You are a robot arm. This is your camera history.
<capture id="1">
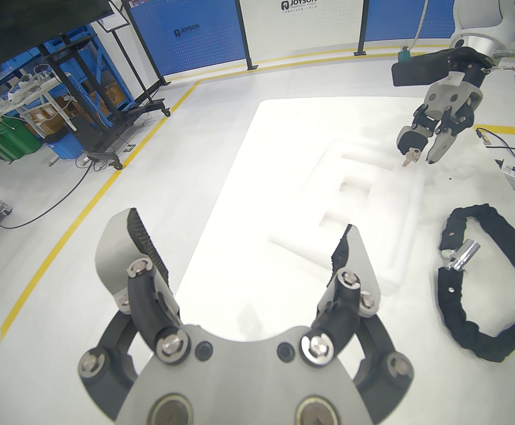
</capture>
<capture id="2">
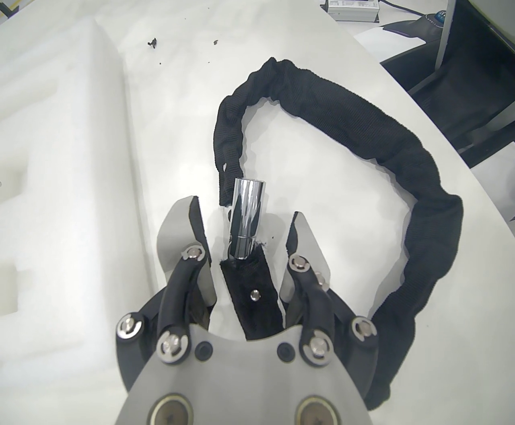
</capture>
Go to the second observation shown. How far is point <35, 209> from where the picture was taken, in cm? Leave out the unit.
13.4
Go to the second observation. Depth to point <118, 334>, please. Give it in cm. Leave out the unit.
6.5
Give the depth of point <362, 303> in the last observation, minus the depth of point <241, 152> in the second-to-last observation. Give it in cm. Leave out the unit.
-39.1
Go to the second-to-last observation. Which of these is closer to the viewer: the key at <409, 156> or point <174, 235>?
key at <409, 156>
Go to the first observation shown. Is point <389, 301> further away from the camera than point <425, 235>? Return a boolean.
False
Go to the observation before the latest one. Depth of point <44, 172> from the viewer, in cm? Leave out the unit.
221.1
